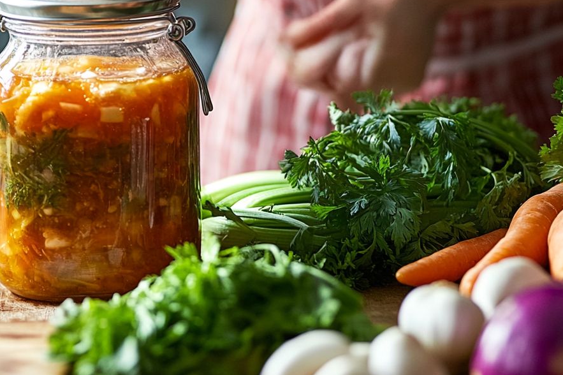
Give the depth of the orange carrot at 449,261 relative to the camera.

~93.2 cm.

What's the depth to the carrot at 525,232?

~93.4 cm.

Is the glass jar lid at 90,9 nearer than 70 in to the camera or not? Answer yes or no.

Yes.

